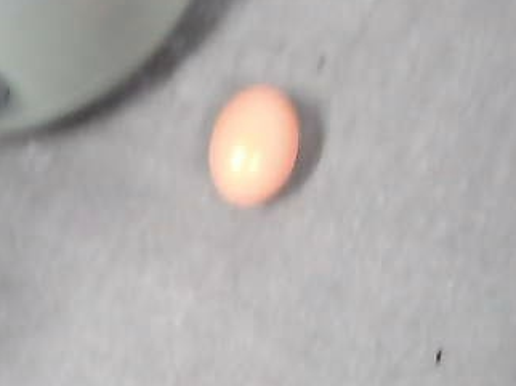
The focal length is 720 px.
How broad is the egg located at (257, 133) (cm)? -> approx. 4.2 centimeters
